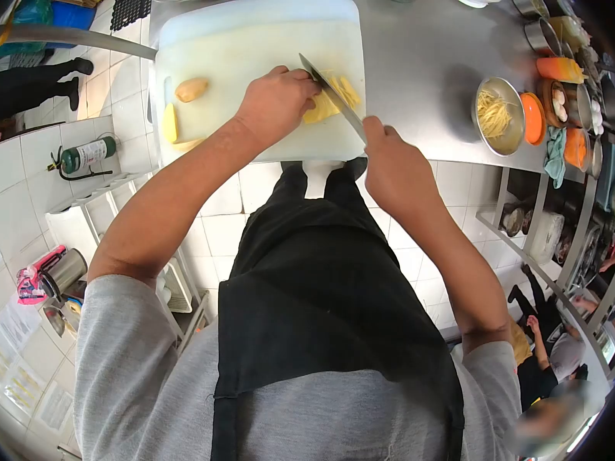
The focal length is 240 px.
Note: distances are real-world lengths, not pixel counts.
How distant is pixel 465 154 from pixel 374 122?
12.12 inches

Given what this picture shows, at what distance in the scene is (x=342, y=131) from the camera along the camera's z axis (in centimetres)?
38.8

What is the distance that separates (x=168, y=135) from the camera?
0.356 meters

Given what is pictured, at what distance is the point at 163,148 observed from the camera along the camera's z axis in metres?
0.375

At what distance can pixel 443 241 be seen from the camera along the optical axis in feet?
0.805

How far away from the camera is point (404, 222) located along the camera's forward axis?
0.849 ft

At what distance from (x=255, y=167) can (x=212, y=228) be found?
0.501m

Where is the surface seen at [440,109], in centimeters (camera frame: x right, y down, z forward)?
(29.1, -25.5, 39.8)

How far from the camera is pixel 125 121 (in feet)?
3.634

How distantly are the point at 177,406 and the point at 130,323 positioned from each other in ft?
0.291

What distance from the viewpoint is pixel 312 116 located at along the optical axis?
0.362m

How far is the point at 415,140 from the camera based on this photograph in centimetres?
40.7

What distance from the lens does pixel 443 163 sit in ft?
4.027

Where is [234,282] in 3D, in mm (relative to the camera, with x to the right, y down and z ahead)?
(-76, 55, 235)

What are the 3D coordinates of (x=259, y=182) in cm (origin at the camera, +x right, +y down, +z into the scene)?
(-26.7, -26.7, 127.3)
